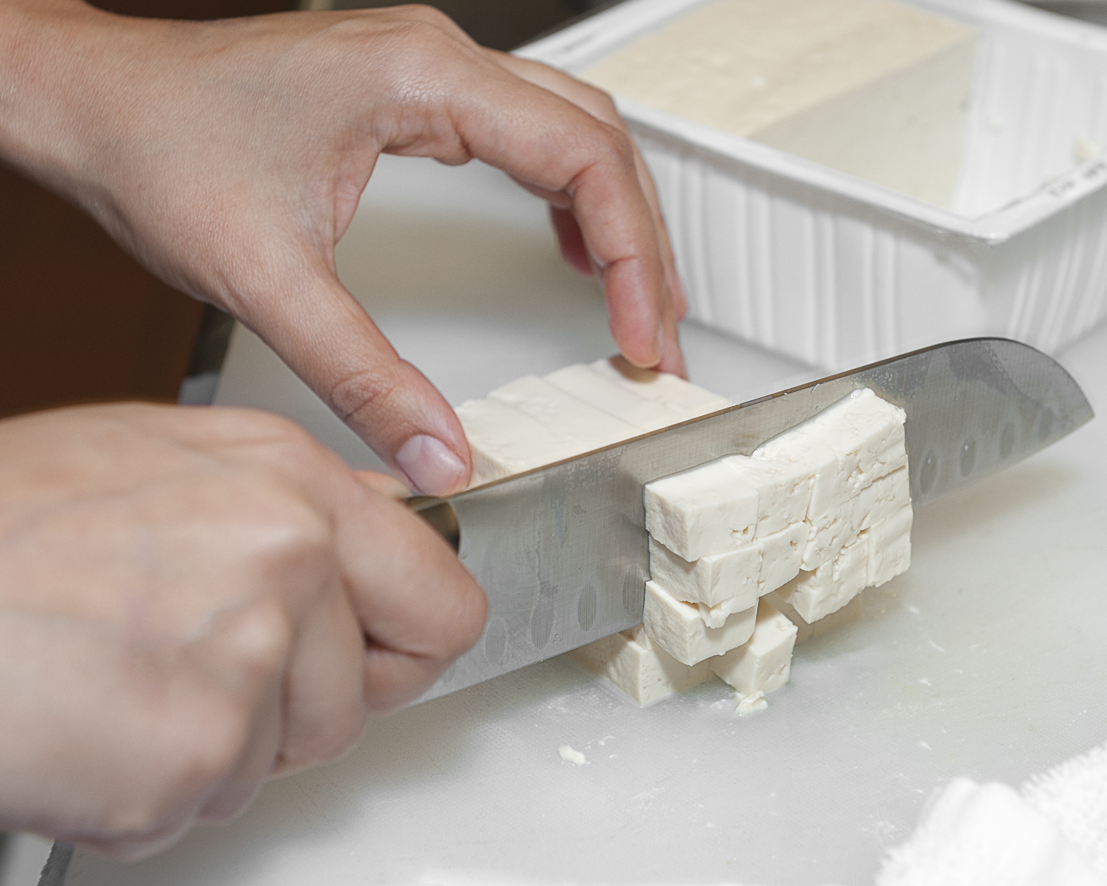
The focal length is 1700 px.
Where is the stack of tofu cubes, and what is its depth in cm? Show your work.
Position in the image: (720, 520)
Endpoints: (457, 411), (879, 584)
Size in the image = √((879 − 457)² + (584 − 411)²) = 456 px
Real size ≈ 11.4 cm
Distance = focal length × real size ÷ size in the image = 1700 × 11.4 ÷ 456 = 42.5 cm
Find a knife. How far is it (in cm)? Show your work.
Position in the image: (598, 510)
Endpoints: (421, 698), (1057, 366)
Size in the image = √((1057 − 421)² + (698 − 366)²) = 717 px
Real size ≈ 17.5 cm
Distance = focal length × real size ÷ size in the image = 1700 × 17.5 ÷ 717 = 41.5 cm
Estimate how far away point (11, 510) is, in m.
0.308
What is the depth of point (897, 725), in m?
0.435
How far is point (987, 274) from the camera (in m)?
0.485
